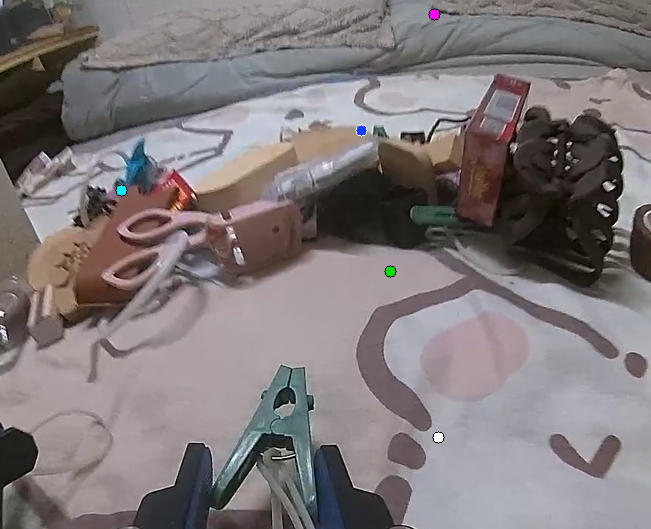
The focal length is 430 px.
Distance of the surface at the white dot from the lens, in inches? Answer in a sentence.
The surface at the white dot sits about 5.3 inches away.

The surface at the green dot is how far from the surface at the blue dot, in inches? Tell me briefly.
5.4 inches

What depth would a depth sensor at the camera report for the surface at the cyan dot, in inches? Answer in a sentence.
The depth is 12.8 inches.

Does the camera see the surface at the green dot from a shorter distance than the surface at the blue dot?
Yep.

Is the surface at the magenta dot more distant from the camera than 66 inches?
Nope.

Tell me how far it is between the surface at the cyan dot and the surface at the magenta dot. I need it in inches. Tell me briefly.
Around 29.6 inches, point to point.

